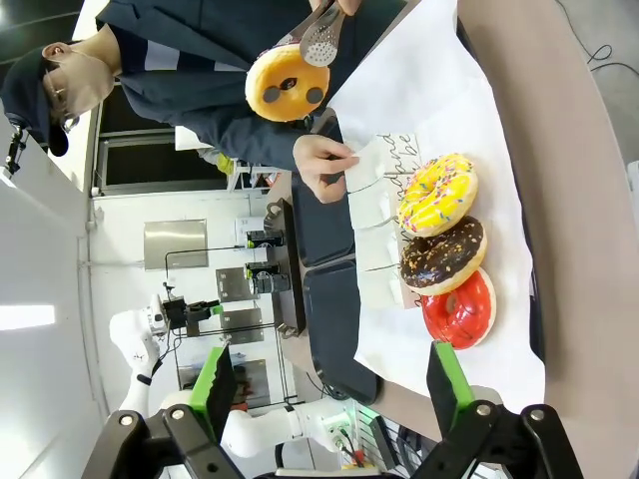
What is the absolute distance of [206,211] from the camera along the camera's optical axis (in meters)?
4.099

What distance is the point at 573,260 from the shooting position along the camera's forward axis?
246 millimetres

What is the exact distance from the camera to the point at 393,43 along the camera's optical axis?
1.283ft

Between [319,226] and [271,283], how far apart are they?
0.383 metres

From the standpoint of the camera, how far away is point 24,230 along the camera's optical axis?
2291 mm

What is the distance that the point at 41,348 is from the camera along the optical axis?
7.775 ft

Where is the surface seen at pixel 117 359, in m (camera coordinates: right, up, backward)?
(-2.290, -1.277, -3.501)

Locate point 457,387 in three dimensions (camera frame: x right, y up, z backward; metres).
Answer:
(0.042, -0.043, -0.099)

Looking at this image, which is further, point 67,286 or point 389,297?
point 67,286

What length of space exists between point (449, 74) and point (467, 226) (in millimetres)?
167

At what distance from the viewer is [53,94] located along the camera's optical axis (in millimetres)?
474

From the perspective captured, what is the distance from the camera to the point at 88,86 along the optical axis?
0.514m

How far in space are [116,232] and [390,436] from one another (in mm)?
3867

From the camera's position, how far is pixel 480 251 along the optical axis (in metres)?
0.305

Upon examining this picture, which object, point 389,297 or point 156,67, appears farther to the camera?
point 156,67

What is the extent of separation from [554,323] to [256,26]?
24.60 inches

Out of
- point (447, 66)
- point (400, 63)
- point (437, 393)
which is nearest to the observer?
point (437, 393)
